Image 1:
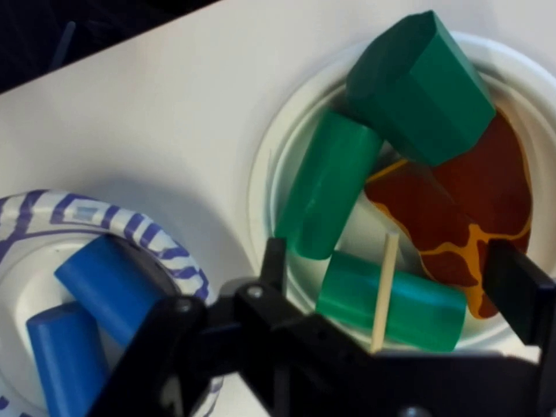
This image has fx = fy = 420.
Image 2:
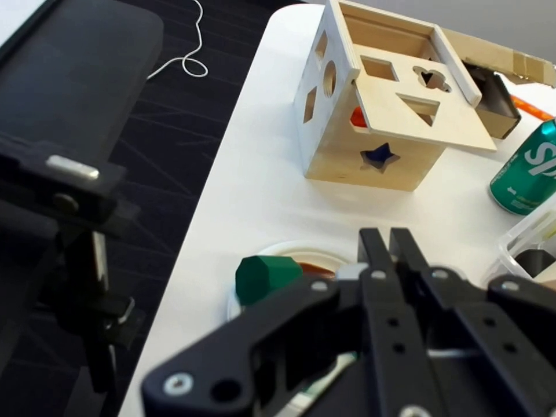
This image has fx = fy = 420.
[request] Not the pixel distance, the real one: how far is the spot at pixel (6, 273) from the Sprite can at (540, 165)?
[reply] 51.7 centimeters
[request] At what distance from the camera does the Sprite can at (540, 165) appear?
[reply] 47.8 centimeters
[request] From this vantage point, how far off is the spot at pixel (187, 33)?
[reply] 216.6 centimeters
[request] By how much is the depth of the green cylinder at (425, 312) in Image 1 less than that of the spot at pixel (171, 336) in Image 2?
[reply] 15.3 centimeters
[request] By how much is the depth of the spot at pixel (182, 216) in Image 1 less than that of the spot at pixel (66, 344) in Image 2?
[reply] 86.6 centimeters
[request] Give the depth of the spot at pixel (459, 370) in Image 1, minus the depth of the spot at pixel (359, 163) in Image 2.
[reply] -37.9 centimeters
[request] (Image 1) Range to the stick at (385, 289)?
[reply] 17.6 centimeters
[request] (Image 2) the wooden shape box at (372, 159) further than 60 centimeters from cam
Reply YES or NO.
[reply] NO
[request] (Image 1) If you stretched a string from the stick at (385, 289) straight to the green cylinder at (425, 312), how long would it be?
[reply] 2.0 centimeters
